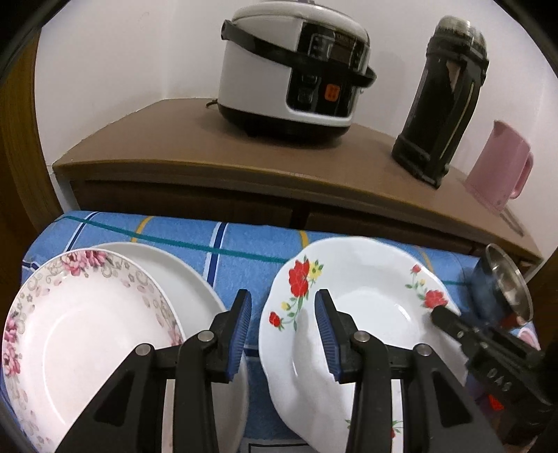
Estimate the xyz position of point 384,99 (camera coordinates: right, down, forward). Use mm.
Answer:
(287, -390, 453)

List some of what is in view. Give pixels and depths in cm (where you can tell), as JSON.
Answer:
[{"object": "plain white plate", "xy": [171, 275], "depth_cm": 14.9}, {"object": "steel bowl", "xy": [506, 282]}, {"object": "pink-flowered plate", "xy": [87, 331]}]

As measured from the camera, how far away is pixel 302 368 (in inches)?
4.50

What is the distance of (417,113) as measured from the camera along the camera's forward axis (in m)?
0.257

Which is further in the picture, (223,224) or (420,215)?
(420,215)

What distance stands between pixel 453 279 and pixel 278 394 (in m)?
0.258

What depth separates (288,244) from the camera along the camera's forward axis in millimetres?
195

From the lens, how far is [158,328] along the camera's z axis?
0.116 metres

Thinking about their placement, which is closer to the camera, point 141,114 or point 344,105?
point 344,105

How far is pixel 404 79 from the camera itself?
0.397 m

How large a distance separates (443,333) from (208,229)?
0.774 ft

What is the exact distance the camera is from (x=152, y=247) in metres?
0.155

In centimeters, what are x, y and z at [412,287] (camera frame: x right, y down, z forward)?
(12.0, 4.4, 16.7)

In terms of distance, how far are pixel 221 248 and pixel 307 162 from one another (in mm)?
137

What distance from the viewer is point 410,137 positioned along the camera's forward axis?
0.942ft

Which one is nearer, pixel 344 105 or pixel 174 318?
pixel 174 318

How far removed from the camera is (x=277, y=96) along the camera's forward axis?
0.203 m

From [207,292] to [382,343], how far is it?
115 millimetres
